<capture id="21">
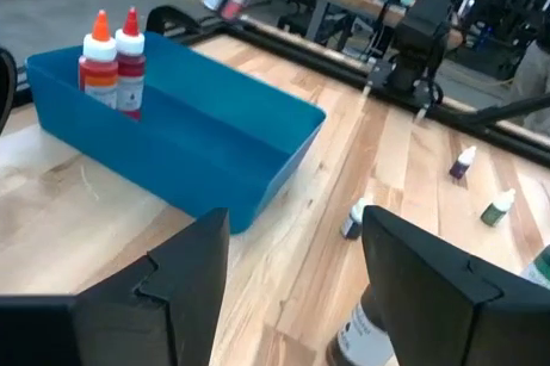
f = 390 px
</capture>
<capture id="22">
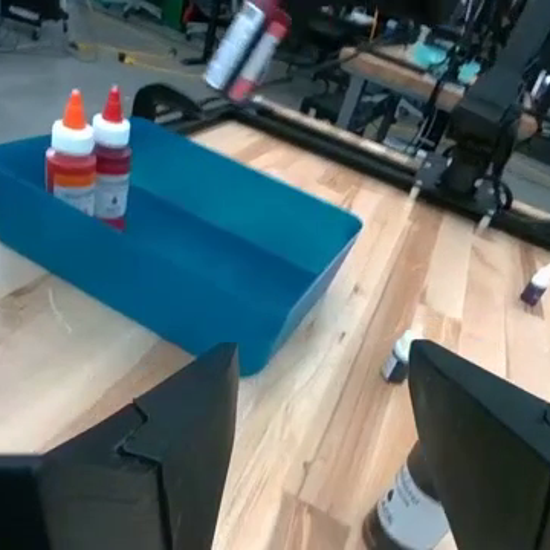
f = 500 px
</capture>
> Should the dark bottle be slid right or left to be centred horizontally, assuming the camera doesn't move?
left
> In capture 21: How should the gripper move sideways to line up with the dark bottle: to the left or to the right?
right
